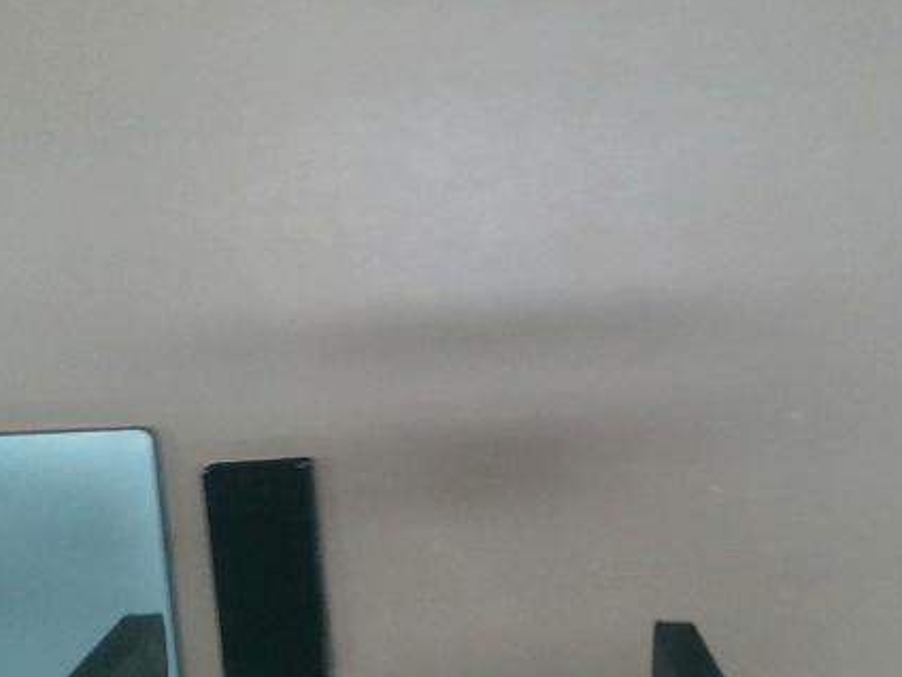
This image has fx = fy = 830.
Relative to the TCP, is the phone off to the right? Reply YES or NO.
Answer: NO
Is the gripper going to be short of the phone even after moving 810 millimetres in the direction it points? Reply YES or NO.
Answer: NO
